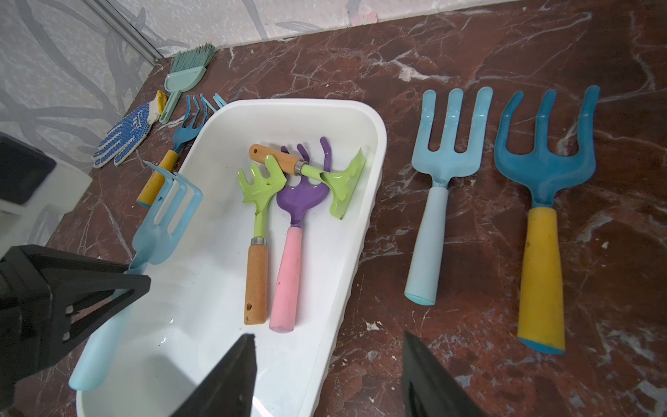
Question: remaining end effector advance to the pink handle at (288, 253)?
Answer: about 14.8 cm

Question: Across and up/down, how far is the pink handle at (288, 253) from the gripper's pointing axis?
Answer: left by 4.3 cm, down by 6.7 cm

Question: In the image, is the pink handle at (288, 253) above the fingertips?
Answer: yes

